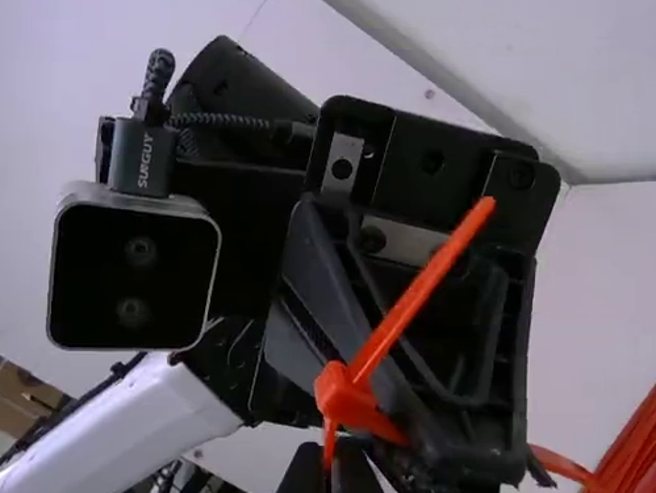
[INFO] the spot at pixel x=484, y=292 camera distance (cm): 13
[INFO] the spot at pixel x=472, y=410 camera distance (cm): 8
[INFO] farther from lens, the spot at pixel x=543, y=381 or the spot at pixel x=406, y=412: spot at pixel x=543, y=381
[INFO] the spot at pixel x=128, y=159 distance from the spot at pixel x=543, y=371 (cm): 68
